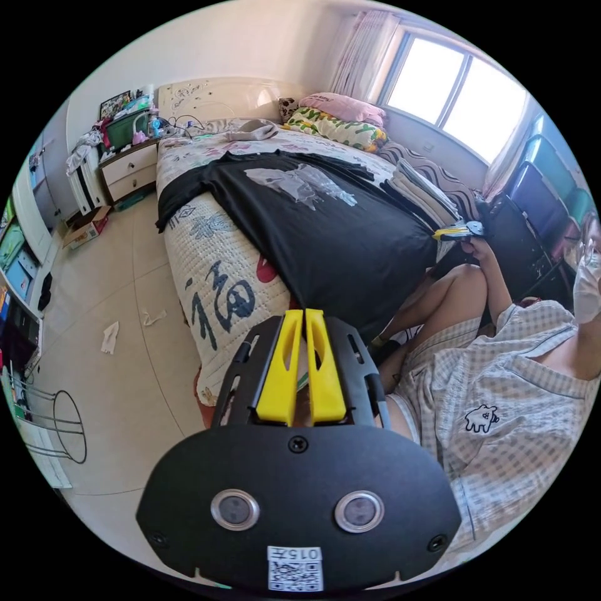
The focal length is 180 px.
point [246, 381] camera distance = 7.0 cm
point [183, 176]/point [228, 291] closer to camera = point [228, 291]
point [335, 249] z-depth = 26.5 cm
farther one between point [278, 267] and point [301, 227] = point [301, 227]
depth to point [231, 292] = 18.7 cm
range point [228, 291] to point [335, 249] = 17.3 cm
